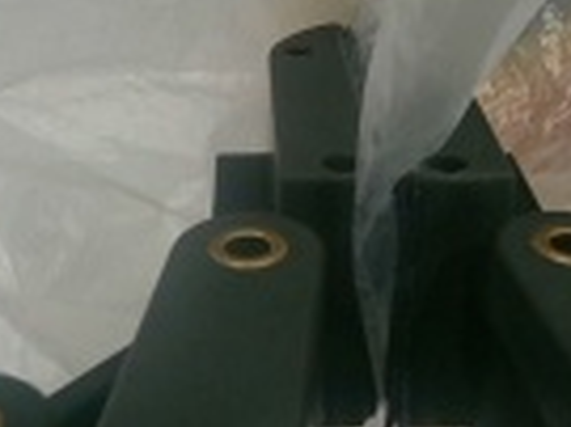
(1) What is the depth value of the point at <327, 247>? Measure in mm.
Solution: 87 mm
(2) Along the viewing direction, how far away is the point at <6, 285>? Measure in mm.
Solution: 200 mm
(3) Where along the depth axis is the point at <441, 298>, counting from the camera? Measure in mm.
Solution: 87 mm
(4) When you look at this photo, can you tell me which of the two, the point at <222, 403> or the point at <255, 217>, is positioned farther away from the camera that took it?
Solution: the point at <255, 217>
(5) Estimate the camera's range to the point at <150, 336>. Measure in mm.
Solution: 68 mm
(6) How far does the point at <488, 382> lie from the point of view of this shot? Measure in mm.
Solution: 85 mm
